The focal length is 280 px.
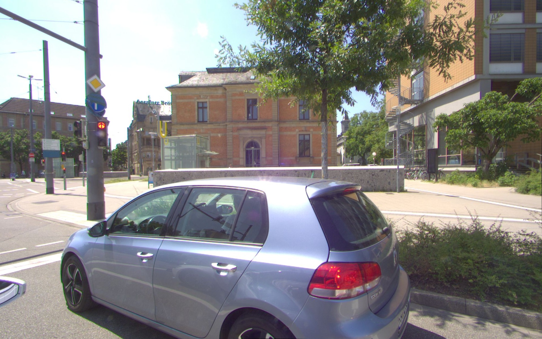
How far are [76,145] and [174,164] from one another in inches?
2337

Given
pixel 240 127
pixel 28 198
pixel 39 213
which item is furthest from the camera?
pixel 240 127

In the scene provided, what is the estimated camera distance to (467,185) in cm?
1787

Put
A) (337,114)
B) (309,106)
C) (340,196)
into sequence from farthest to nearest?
(337,114) → (309,106) → (340,196)

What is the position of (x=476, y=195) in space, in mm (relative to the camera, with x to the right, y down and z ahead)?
(10010, 963, 13531)

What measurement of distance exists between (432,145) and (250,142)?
72.5 feet

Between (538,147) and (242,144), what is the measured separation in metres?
26.0

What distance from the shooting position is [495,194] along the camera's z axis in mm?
13429

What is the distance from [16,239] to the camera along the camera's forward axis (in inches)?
258

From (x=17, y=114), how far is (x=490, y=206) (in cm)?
9370

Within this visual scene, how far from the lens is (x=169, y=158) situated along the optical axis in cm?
2496

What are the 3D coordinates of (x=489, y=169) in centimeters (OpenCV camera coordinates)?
(1548, -38, 1967)

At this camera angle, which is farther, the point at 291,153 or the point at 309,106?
the point at 291,153

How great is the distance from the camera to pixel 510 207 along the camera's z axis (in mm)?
9464

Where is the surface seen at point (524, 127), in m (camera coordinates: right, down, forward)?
(14.67, -2.65, 16.07)

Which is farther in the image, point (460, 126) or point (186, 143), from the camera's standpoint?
point (186, 143)

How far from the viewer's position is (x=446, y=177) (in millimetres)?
23609

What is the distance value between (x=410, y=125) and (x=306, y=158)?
1163 centimetres

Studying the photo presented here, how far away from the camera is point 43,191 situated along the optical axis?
21455 millimetres

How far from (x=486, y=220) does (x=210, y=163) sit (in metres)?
29.6

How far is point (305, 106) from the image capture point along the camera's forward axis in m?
5.44

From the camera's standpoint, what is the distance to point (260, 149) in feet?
107
